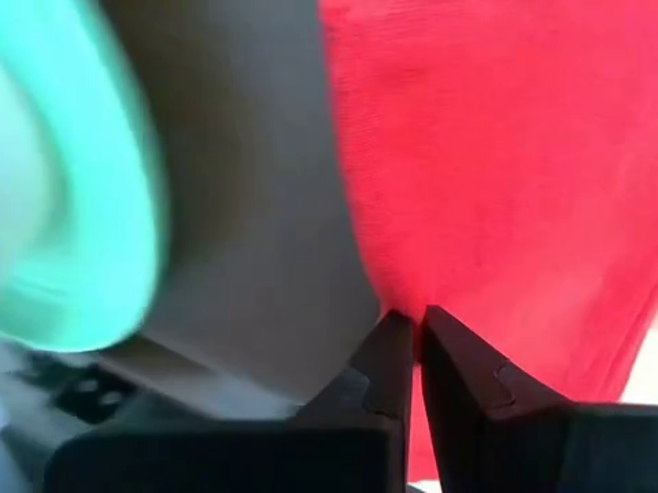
(1) Identify whichever of the point at (428, 336) and the point at (206, 374) lies farther from the camera. Tell me briefly.
Solution: The point at (206, 374).
(2) Depth to the point at (273, 414), please. Tell me briefly.
Solution: 0.278 meters from the camera.
(3) how far the point at (156, 380) from the point at (428, 336)
Tell me briefly.
Solution: Roughly 0.244 meters in a straight line.
(4) Which is closer to where the photo was taken from, the point at (156, 380) or the point at (559, 117)? Tell me briefly.
Solution: It's the point at (559, 117).
(5) camera to the point at (618, 181) distance pls
Tell me briefly.
Solution: Roughly 0.130 meters.
(6) the camera and the point at (553, 169) less than 0.2 meters apart?
Solution: yep
